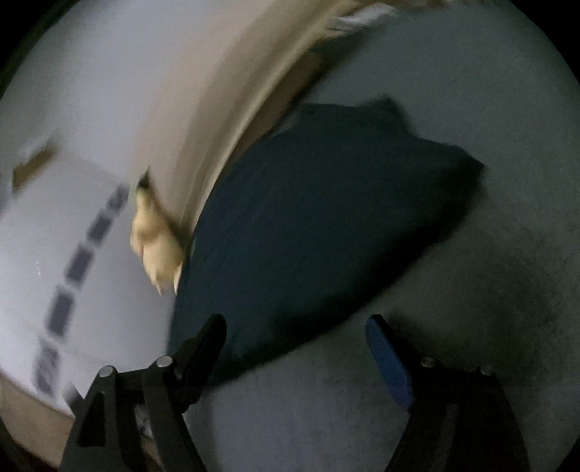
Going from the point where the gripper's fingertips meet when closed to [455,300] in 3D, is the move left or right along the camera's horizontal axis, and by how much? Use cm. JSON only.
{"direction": "right", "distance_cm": 9.1}

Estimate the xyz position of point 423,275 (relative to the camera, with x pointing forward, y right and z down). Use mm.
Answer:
(122, 81, 13)

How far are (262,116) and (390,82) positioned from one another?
0.40 meters

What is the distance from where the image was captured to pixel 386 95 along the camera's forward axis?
0.721 ft

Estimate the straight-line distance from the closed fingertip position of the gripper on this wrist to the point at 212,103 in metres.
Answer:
0.64

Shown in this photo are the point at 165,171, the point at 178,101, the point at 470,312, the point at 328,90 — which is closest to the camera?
the point at 470,312

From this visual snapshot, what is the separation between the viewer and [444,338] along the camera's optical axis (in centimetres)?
9.6

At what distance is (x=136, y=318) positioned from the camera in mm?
1295

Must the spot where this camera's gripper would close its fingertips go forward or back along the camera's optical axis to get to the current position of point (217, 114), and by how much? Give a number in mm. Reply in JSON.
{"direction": "forward", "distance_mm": 393}

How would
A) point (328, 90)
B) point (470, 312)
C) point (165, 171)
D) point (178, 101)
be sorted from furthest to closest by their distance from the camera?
point (165, 171), point (178, 101), point (328, 90), point (470, 312)

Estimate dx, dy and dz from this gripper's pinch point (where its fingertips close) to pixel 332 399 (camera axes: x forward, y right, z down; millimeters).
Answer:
(-1, 26, 65)

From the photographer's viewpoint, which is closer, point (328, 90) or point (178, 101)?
point (328, 90)

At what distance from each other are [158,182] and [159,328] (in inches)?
48.14

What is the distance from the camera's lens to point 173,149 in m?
0.60

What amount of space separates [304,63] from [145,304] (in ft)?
5.83

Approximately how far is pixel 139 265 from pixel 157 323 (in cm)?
50.1

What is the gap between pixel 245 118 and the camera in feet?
1.77

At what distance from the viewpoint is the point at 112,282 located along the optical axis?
1258mm

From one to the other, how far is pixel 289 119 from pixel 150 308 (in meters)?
1.65

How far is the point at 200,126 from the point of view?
54.6cm

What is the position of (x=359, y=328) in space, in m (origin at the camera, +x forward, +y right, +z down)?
(0.141, 0.044, 0.051)

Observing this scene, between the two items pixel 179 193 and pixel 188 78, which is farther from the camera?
pixel 179 193

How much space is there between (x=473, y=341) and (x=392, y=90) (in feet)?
0.96

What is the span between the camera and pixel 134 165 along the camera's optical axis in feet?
2.22

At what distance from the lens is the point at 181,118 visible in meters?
0.53

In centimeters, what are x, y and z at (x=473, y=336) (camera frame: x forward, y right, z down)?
(8.3, 9.5, 4.4)

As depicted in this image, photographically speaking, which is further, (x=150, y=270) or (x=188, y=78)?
(x=150, y=270)
